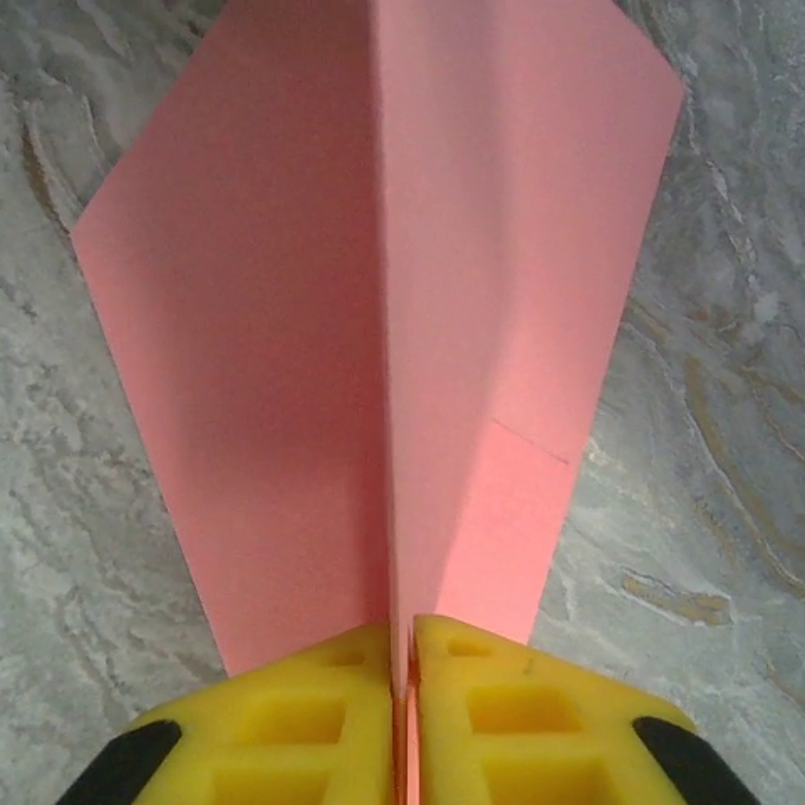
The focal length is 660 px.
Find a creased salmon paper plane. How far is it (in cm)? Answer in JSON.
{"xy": [359, 244], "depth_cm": 11.7}
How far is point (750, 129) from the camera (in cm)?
16.3
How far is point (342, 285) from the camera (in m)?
0.12
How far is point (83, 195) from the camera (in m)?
0.11
